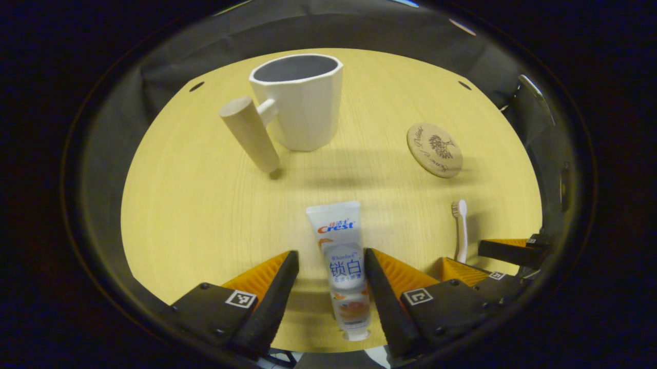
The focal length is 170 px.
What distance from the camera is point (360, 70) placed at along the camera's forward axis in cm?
29.8

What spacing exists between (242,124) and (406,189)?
18.9 cm

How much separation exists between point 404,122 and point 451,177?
125 millimetres

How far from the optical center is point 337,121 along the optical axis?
195mm

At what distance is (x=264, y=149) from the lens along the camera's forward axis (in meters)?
0.130

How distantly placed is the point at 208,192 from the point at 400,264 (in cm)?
25.0

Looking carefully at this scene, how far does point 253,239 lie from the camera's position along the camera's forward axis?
0.163 m

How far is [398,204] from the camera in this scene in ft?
0.587

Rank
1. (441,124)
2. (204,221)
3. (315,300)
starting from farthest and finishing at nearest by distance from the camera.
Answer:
(441,124) → (204,221) → (315,300)

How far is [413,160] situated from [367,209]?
0.104 metres

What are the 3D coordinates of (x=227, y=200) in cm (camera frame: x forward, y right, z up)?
(18.1, -13.1, -2.0)

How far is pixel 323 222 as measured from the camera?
0.510 feet

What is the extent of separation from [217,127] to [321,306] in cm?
35.6

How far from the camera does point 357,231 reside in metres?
0.150

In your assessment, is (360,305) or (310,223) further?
(310,223)

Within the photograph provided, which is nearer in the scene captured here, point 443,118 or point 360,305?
point 360,305

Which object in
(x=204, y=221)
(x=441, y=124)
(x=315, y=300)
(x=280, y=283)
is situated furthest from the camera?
(x=441, y=124)

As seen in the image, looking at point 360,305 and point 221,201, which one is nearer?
point 360,305

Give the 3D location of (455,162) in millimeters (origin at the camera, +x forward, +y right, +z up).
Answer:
(196, 199, 43)

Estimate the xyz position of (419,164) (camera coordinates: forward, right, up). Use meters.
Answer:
(0.198, 0.126, 0.034)

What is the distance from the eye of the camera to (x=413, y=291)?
0.213 feet

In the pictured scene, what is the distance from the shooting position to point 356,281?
0.121 metres

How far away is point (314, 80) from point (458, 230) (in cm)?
26.0
